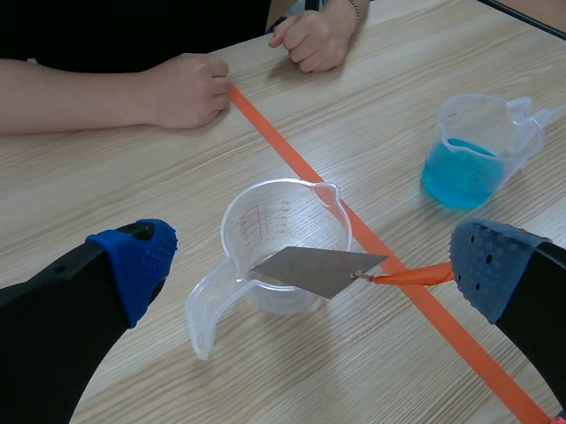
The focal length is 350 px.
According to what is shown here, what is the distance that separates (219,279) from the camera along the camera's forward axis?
9.04 inches

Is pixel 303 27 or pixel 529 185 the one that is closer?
pixel 529 185

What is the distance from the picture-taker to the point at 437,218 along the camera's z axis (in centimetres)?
36.1

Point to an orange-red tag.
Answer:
(417,276)

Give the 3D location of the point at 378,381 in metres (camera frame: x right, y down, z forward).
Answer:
(0.072, 0.127, 0.271)

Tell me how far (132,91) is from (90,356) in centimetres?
39.7

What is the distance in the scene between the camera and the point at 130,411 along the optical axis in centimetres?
25.8

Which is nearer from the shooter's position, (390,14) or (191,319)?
(191,319)

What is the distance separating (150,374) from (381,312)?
7.76 inches

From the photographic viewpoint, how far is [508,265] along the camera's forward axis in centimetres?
8.6

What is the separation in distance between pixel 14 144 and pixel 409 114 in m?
0.50

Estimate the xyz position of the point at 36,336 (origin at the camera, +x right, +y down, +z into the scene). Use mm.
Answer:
(-48, 23, 66)

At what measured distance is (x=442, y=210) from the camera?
0.37 meters

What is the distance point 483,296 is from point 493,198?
334mm

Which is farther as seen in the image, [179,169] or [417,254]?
[179,169]

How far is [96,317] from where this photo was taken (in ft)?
0.27

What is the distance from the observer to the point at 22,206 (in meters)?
0.37

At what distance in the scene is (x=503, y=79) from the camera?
0.51 metres
